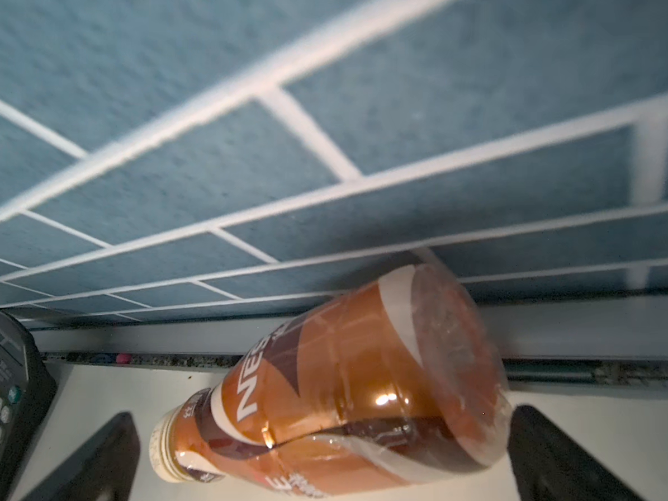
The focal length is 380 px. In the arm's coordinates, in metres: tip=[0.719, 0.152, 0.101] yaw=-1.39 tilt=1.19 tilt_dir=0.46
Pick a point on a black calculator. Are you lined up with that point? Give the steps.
Black calculator: at (0, 413)
Going straight down, the gripper lands at: (343, 436)
Error right in the picture: about -0.348 m
Error up in the picture: about 0.047 m
Picture right, in the arm's axes = (cos(yaw), sin(yaw)) = (cos(-1.39), sin(-1.39)) = (0.180, -0.984)
Picture up, in the arm's axes = (-sin(yaw), cos(yaw)) = (0.984, 0.180)
Move = error right * picture right + error up * picture up = -0.348 * (0.180, -0.984) + 0.047 * (0.984, 0.180) = (-0.016, 0.351) m
New position = tip + move = (0.719, 0.152) + (-0.016, 0.351) = (0.703, 0.503) m
Distance to move = sqrt((-0.016)^2 + 0.351^2) = 0.351 m
Lined up (within 0.02 m)? 0.351 >= 0.02, so no
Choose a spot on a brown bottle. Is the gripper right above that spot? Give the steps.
Brown bottle: at (341, 407)
Going straight down, the gripper lands at: (343, 436)
Error right in the picture: about 0.001 m
Error up in the picture: about 0.006 m
Picture right, in the arm's axes = (cos(yaw), sin(yaw)) = (cos(-1.39), sin(-1.39)) = (0.180, -0.984)
Picture up, in the arm's axes = (-sin(yaw), cos(yaw)) = (0.984, 0.180)
Move = error right * picture right + error up * picture up = 0.001 * (0.180, -0.984) + 0.006 * (0.984, 0.180) = (0.006, 0.000) m
New position = tip + move = (0.719, 0.152) + (0.006, 0.000) = (0.725, 0.152) m
Distance to move = sqrt(0.006^2 + 0.000^2) = 0.006 m
Lined up (within 0.02 m)? 0.006 < 0.02, so yes
